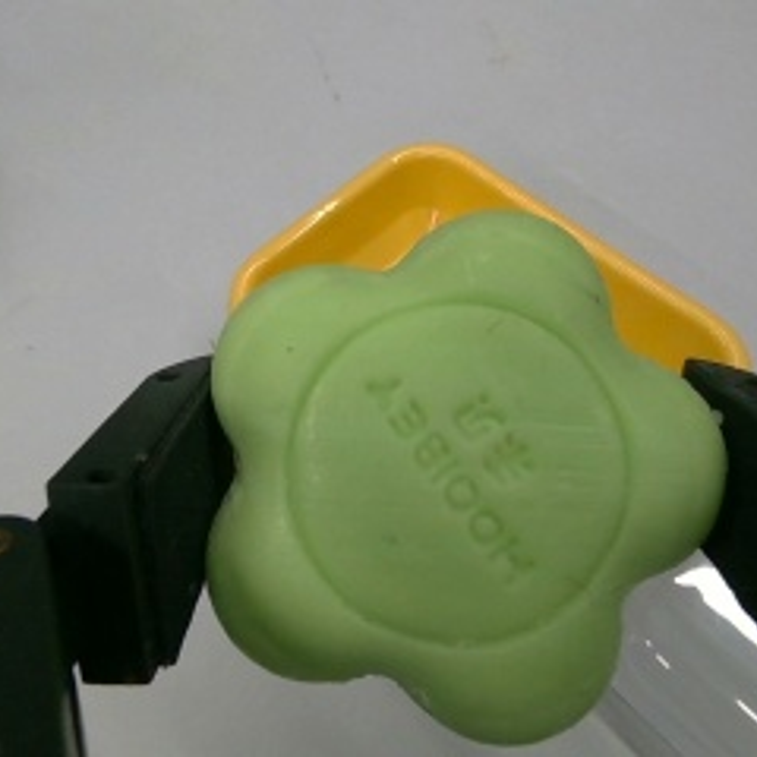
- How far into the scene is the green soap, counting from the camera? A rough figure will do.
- 3 inches
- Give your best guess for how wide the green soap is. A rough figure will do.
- 2 inches
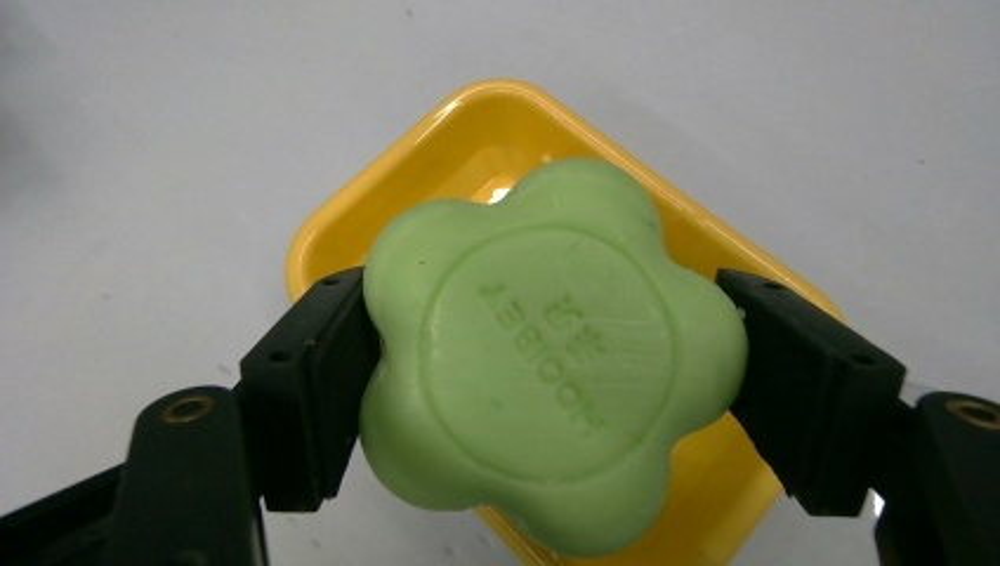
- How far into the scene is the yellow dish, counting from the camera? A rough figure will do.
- 6 inches
